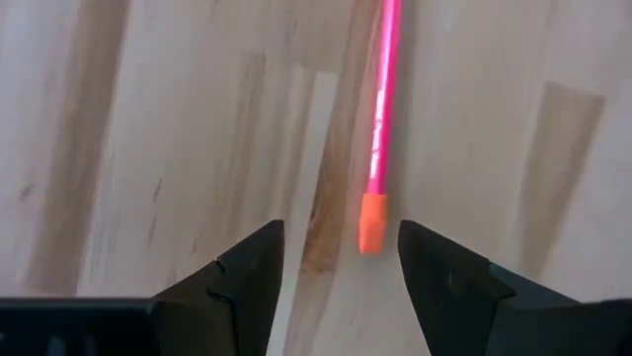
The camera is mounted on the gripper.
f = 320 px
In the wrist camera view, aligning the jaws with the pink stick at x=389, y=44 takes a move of 0.020 m right and 0.064 m up.
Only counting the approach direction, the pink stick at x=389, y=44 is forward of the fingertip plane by 0.051 m.
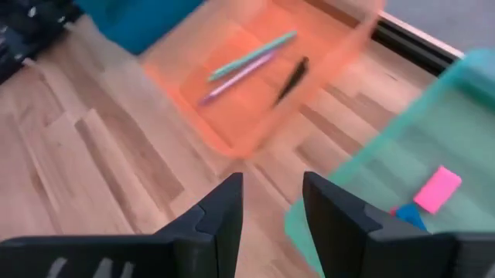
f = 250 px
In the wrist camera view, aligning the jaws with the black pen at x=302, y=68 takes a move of 0.056 m right and 0.027 m up.
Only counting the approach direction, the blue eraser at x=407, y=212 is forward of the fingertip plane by 0.110 m.
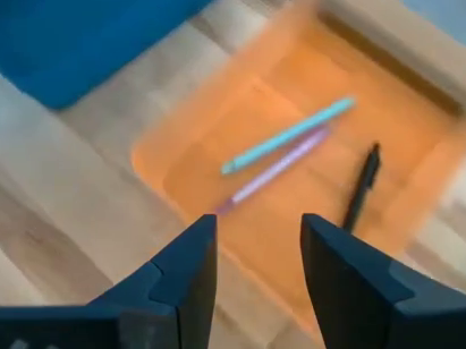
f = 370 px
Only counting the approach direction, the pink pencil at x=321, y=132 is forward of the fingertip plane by 0.232 m.
